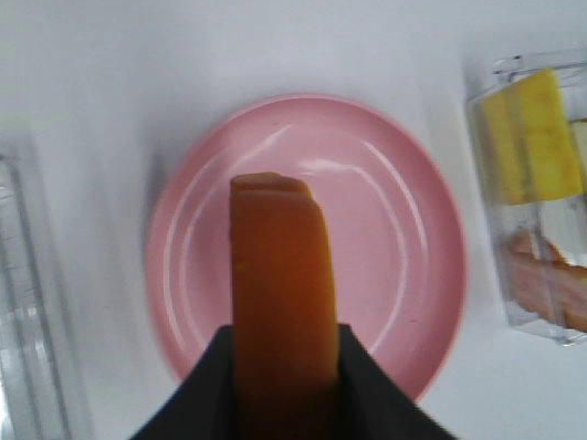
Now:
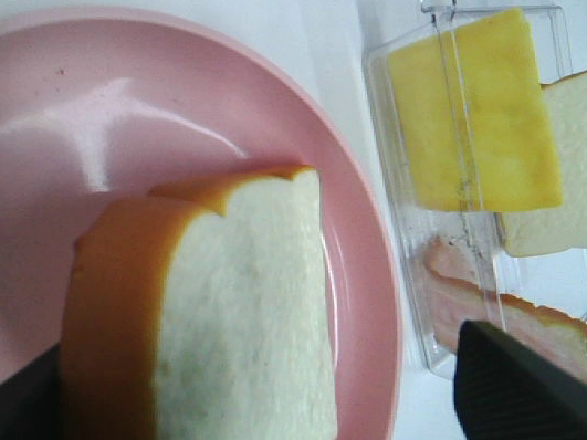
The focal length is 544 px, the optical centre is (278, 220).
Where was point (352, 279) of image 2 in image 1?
[437, 239]
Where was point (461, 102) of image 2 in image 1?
[518, 129]
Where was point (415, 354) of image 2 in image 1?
[501, 312]
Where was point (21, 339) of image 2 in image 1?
hidden
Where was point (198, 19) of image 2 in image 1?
[348, 87]
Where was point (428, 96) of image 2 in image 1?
[502, 127]
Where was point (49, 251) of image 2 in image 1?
hidden
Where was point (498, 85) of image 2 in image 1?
[538, 117]
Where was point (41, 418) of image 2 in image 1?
on the gripper
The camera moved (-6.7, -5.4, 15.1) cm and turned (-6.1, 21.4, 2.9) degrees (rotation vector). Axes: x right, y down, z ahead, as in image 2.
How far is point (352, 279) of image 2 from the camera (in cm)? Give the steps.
In image 1: (437, 239)
Lens distortion: small
Corrected for the turn = (437, 239) rotated by (6.1, -21.4, -2.9) degrees = (229, 178)
Parallax in x = 229 - 352 = -123 px
Pixels from centre = 229 - 278 = -49 px
Depth = (focal length × move right - pixels from centre × move ahead) / parallax = (544 × (-6.7) - (-49) × 15.1) / (-123) = (-3644.8 - (-739.9)) / (-123) = -2904.9 / (-123) = 23.6 cm
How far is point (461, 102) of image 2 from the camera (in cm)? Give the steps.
In image 1: (518, 129)
Lens distortion: small
Corrected for the turn = (518, 129) rotated by (6.1, -21.4, -2.9) degrees = (298, 72)
Parallax in x = 298 - 461 = -163 px
Pixels from centre = 298 - 278 = 20 px
Depth = (focal length × move right - pixels from centre × move ahead) / parallax = (544 × (-6.7) - 20 × 15.1) / (-163) = (-3644.8 - 302) / (-163) = -3946.8 / (-163) = 24.2 cm
